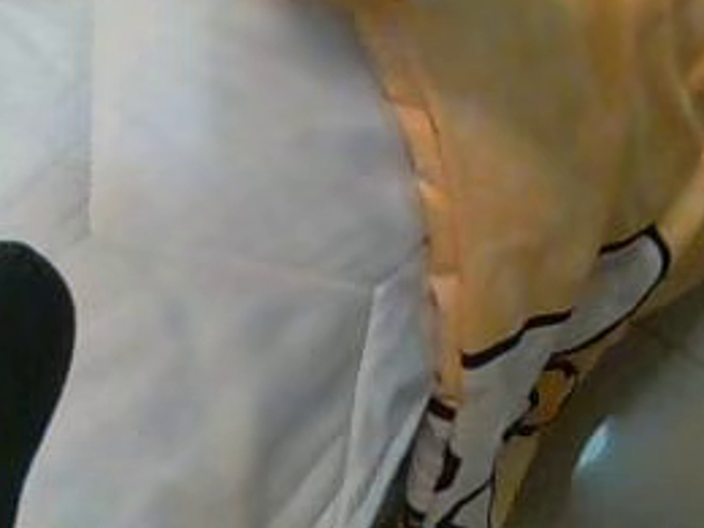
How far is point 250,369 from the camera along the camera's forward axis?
28.6 cm

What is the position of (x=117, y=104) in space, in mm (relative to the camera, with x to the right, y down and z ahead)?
(-64, -43, 296)

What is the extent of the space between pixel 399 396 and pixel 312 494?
46 mm

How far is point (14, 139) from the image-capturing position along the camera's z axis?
28.7 centimetres

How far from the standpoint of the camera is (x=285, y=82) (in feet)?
1.010

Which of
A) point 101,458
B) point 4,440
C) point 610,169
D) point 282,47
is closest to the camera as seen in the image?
point 4,440

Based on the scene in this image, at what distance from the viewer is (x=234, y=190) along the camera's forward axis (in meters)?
0.293

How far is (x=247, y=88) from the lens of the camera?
0.305m

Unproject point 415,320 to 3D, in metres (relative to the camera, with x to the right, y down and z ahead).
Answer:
(0.019, 0.018, 0.344)

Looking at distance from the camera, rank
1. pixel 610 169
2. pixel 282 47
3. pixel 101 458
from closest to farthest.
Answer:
pixel 101 458, pixel 282 47, pixel 610 169

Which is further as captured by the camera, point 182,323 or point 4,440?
point 182,323

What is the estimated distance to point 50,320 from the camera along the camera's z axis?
0.312ft

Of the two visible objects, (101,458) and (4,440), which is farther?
(101,458)

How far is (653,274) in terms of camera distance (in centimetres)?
49.0

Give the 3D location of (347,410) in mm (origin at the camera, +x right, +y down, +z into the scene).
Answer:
(-2, 42, 321)

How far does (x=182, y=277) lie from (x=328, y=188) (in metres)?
0.050

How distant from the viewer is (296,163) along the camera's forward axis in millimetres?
302

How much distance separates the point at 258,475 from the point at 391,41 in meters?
0.128

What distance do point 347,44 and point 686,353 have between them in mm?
707

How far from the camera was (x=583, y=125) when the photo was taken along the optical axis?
36.5 cm

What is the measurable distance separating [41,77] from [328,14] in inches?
3.33

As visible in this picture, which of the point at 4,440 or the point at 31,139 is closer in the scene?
the point at 4,440
